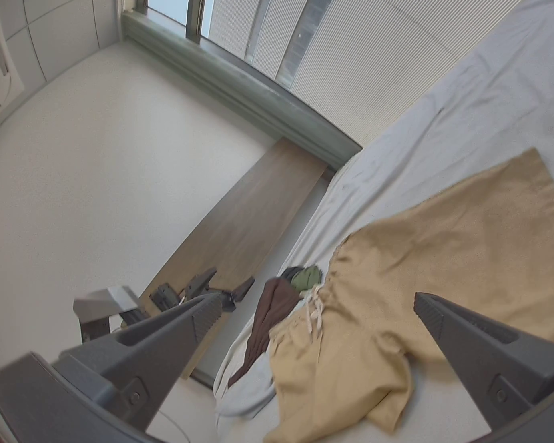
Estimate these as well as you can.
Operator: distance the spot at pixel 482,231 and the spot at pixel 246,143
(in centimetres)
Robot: ~142.6 centimetres
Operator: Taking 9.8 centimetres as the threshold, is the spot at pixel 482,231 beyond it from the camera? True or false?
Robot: true
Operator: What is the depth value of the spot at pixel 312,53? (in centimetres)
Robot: ~94.4 centimetres
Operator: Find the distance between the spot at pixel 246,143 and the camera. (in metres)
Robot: ~1.398 metres
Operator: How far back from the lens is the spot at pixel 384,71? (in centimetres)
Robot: ~79.1 centimetres
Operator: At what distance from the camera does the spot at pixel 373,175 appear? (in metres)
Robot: ~0.670 metres
